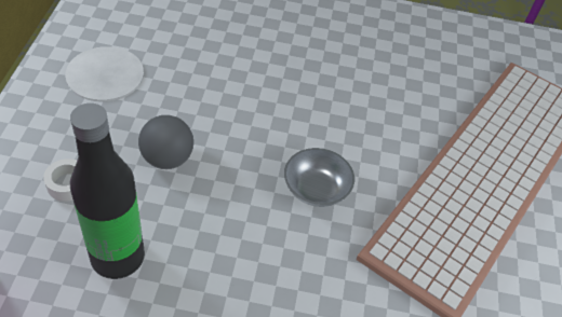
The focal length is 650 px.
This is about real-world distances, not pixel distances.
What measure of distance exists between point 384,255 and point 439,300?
0.077 metres

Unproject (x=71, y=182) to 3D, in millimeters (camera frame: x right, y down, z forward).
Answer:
(-194, 23, 603)

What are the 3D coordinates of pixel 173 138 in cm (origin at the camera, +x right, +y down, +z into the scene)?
(-12.6, -2.3, 75.9)

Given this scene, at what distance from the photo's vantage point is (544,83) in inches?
37.18

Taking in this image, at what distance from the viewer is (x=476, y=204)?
0.794 m

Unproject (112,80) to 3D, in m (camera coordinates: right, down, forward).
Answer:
(-0.229, -0.107, 0.886)

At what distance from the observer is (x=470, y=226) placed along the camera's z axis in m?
0.772

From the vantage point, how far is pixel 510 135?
2.863 feet

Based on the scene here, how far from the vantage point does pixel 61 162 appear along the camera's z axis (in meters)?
0.774

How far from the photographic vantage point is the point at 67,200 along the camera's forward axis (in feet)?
2.496

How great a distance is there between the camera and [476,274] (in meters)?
0.735

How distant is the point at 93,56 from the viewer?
0.911m

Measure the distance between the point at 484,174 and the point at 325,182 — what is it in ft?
0.671

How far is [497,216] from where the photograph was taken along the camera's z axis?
78.6cm
